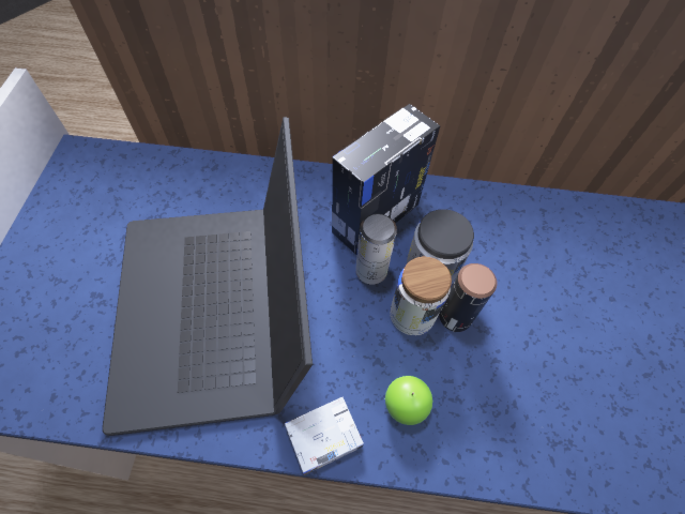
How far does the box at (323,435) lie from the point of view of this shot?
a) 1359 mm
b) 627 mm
b

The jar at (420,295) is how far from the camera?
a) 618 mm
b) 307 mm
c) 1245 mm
a

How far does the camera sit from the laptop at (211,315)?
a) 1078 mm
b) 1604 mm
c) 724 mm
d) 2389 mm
c

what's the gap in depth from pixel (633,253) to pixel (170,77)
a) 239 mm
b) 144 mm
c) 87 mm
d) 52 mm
a

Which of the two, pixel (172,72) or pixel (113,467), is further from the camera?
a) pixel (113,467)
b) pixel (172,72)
a

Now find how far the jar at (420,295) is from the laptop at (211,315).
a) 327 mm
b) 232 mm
a

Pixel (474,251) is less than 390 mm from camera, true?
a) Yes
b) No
b

